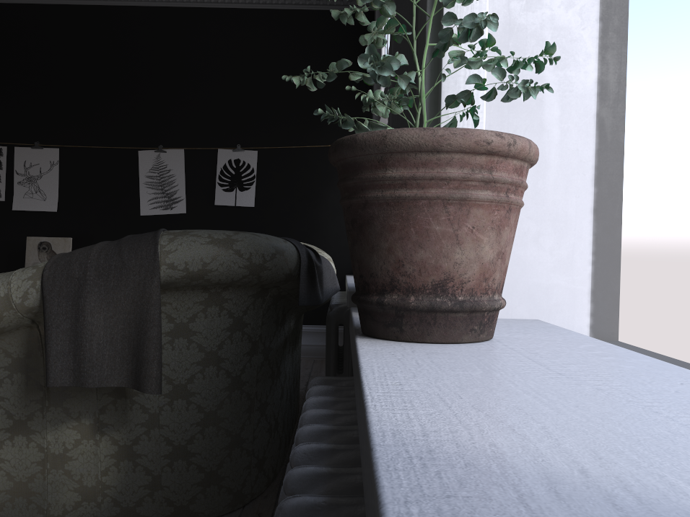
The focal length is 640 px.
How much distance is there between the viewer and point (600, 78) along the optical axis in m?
1.52

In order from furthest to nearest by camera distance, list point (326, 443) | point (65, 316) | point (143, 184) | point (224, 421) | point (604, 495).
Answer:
point (143, 184) > point (224, 421) > point (65, 316) > point (326, 443) > point (604, 495)

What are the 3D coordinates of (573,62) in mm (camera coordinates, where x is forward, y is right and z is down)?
(1523, 540, -464)

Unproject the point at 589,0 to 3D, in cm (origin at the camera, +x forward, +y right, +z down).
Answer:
(152, 58, -61)

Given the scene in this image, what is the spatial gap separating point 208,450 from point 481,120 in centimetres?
171

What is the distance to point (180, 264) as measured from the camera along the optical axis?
222 cm

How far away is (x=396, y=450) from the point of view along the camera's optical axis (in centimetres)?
47

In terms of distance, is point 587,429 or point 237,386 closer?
point 587,429

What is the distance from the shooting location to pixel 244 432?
2.61 metres

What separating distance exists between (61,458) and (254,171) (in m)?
4.40

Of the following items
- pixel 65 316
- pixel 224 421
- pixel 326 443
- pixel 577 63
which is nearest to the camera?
pixel 326 443

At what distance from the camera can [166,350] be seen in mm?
2412

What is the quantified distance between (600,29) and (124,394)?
6.51 ft

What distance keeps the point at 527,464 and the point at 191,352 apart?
213 cm

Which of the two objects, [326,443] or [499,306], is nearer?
[326,443]

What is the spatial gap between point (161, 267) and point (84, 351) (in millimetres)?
381

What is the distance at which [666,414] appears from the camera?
0.60 meters

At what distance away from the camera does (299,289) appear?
8.42 feet

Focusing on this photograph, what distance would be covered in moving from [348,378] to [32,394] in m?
1.69

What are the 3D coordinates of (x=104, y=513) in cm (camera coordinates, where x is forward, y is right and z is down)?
(240, -91, 97)

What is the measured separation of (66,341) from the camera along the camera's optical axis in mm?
2156

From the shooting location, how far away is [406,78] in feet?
3.51

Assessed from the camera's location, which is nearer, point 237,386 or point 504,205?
point 504,205
